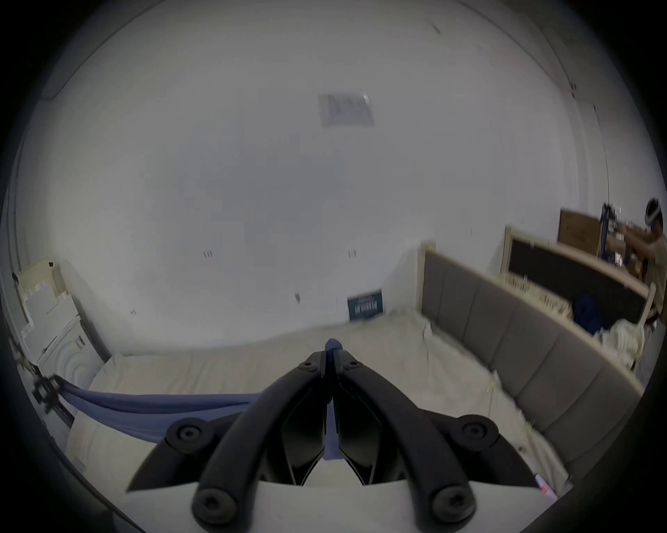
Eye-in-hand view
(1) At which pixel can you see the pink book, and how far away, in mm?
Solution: No pink book in view, so I can't say.
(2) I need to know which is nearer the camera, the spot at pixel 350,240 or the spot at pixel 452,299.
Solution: The spot at pixel 452,299 is nearer the lens.
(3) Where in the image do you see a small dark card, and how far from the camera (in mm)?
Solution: 364,305, 945 millimeters
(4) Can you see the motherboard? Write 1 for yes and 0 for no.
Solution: 0
